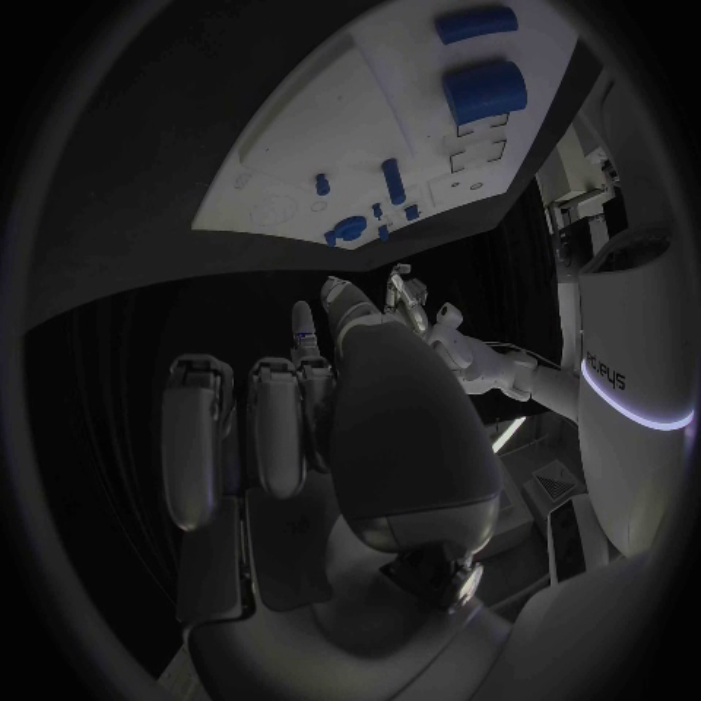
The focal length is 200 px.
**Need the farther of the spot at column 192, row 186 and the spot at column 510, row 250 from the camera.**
The spot at column 510, row 250

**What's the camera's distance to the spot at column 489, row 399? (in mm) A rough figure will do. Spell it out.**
One thousand one hundred fifty-six millimetres

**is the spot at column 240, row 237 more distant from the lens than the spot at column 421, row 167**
Yes

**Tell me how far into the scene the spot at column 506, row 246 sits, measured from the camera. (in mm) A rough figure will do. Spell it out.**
One thousand eighteen millimetres

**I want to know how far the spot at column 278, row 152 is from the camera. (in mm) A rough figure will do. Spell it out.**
One hundred eighteen millimetres

